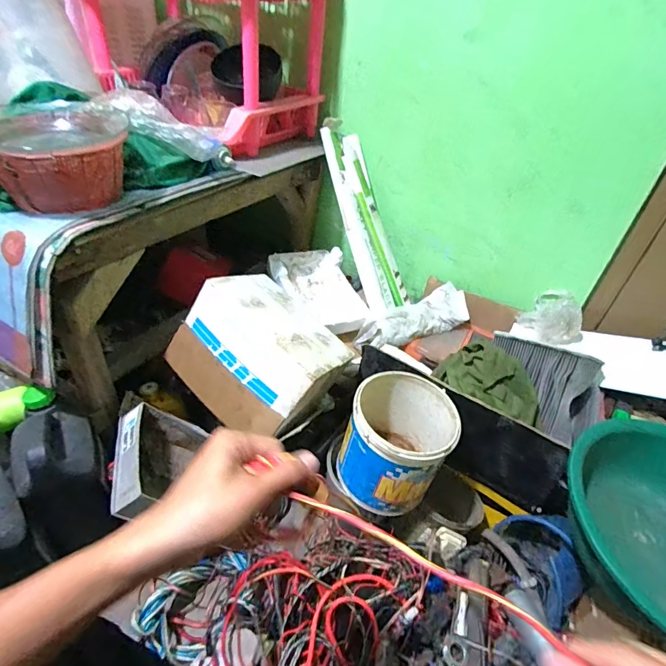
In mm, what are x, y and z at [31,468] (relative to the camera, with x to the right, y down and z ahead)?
(-437, 197, 594)

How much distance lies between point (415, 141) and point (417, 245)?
24.6cm

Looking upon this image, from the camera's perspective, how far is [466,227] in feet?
3.18

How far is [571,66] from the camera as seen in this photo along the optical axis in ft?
2.47

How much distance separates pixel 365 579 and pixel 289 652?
0.509 ft

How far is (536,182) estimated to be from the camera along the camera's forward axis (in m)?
0.86

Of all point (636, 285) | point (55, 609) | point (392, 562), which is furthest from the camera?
point (636, 285)

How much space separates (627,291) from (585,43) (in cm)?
49.9

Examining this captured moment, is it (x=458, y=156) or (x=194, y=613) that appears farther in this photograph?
(x=458, y=156)

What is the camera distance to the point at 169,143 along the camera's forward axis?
2.244 ft

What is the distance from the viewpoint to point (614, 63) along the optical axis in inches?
28.28

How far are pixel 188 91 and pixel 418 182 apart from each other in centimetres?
55.6

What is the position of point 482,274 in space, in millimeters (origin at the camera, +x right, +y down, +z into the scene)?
(369, -145, 1009)

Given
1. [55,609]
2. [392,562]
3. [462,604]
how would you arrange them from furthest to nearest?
[392,562] > [462,604] > [55,609]

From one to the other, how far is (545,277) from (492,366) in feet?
0.98

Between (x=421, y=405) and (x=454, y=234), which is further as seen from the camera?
(x=454, y=234)

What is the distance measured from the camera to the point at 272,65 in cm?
82.6

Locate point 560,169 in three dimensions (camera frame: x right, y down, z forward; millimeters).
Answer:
(461, -332, 830)

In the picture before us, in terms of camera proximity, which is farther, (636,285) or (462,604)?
(636,285)

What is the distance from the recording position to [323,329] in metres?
0.85

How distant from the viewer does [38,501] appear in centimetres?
60.0

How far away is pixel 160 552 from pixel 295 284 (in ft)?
2.63

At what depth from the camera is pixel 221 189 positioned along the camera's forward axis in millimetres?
770
